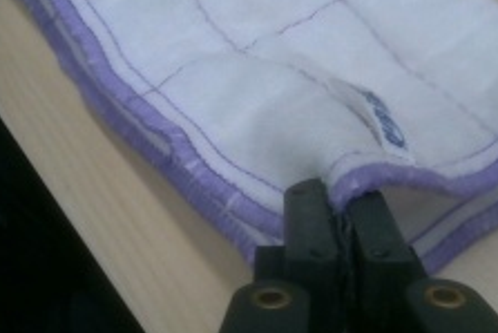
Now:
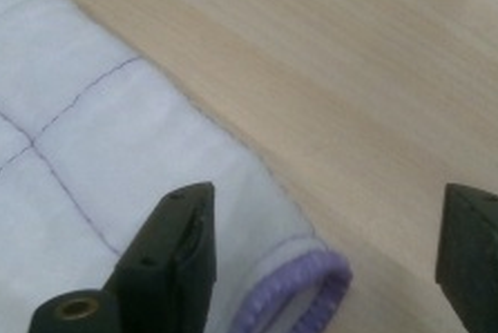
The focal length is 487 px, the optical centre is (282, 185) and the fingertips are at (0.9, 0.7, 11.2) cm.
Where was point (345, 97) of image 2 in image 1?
out of view
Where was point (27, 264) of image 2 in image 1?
[343, 71]
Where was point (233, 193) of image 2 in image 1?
out of view
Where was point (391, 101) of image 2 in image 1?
out of view
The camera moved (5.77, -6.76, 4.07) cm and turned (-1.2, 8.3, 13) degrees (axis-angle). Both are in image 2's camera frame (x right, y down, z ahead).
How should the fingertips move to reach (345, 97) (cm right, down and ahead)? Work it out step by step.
Match in image 1: out of view, so can't triangulate
Estimated depth ≈ 15.2 cm
Right of the camera = (x − centre x) × depth / focal length = (345 − 282) × 15.2 / 487 = 2.0 cm
Down from the camera = (y − centre y) × depth / focal length = (97 − 185) × 15.2 / 487 = -2.7 cm
From the fingertips = (right, down, depth) − fingertips = (2.0, -2.7, 15.2) − (0.9, 0.7, 11.2) = (1.1, -3.4, 4.0) cm
Would closing now pinch that exact spot? no
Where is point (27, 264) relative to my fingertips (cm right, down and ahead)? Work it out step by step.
Match in image 1: (343, 71)
Lens distortion: small
Corrected for the turn = (343, 71) rotated by (1.2, -8.3, -13) degrees = (245, 58)
Parallax in x = 245 − 27 = 218 px
Pixels from centre = 245 − 282 = -37 px
Depth = (focal length × move right − pixels from centre × move ahead) / parallax = (487 × 5.77 − (-37) × 4.07) / 218 = (2809.99 − (-150.59)) / 218 = 2960.58 / 218 = 13.6 cm
Right of the camera = (x − centre x) × depth / focal length = (27 − 282) × 13.6 / 487 = -7.1 cm
Down from the camera = (y − centre y) × depth / focal length = (264 − 185) × 13.6 / 487 = 2.2 cm
From the fingertips = (right, down, depth) − fingertips = (-7.1, 2.2, 13.6) − (0.9, 0.7, 11.2) = (-8.0, 1.5, 2.4) cm
Would closing now pinch that exact spot? no
